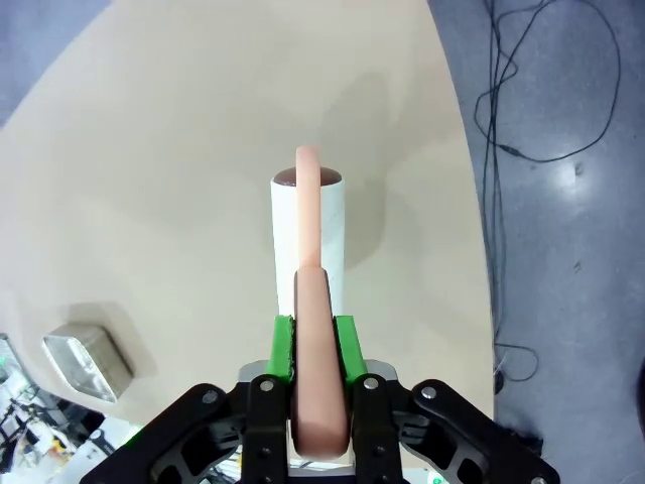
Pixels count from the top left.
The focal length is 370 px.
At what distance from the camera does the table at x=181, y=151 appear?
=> 31.3cm
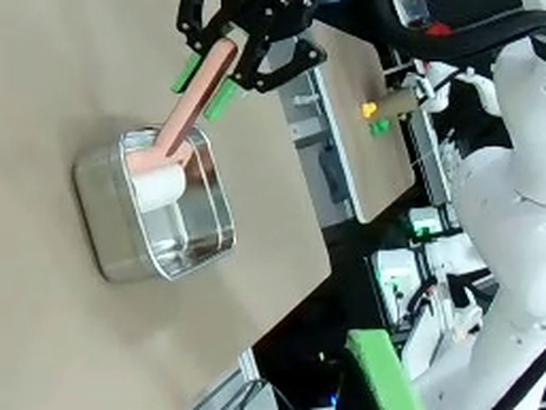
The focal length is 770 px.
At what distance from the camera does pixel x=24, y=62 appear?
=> 58.1cm
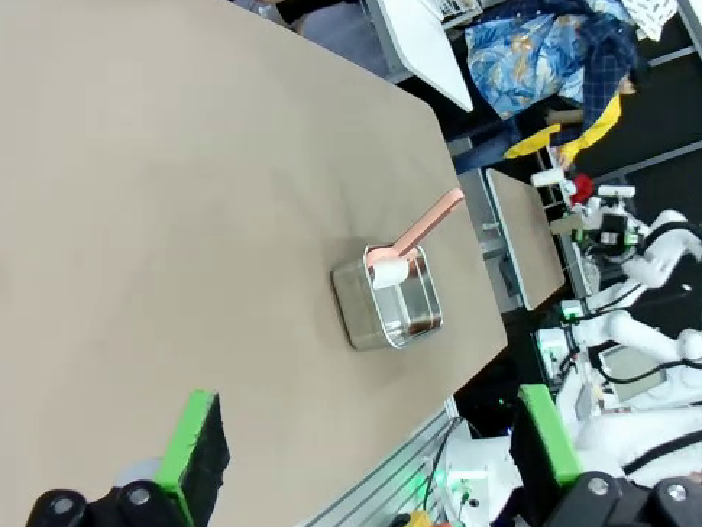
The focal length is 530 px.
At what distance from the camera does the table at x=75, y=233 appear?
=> 34.9cm
